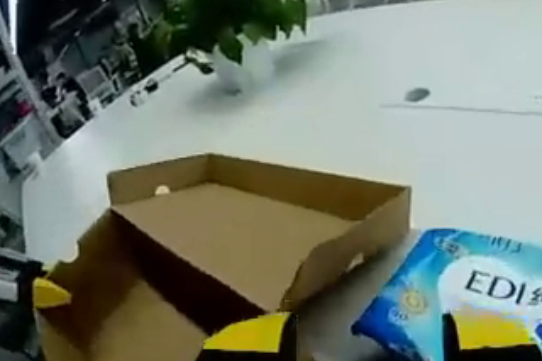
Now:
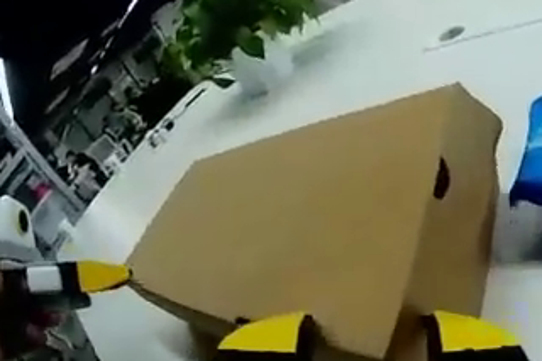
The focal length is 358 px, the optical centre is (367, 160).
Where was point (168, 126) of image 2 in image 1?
[150, 88]
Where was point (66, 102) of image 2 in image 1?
[71, 23]
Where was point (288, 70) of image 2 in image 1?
[268, 73]
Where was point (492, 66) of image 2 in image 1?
[432, 152]
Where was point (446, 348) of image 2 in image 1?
on the gripper
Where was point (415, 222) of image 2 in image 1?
hidden
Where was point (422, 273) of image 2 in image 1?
out of view
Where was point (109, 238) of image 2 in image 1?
[70, 190]
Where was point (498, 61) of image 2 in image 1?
[441, 148]
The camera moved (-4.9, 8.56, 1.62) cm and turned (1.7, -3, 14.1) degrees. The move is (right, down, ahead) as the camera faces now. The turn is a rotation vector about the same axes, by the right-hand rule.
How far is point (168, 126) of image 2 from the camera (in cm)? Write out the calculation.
In image 1: (150, 88)
Lens distortion: too large to triangulate
Estimated depth ≈ 124.6 cm
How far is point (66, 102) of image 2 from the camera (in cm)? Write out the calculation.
In image 1: (71, 23)
Lens distortion: too large to triangulate
Estimated depth ≈ 450.3 cm
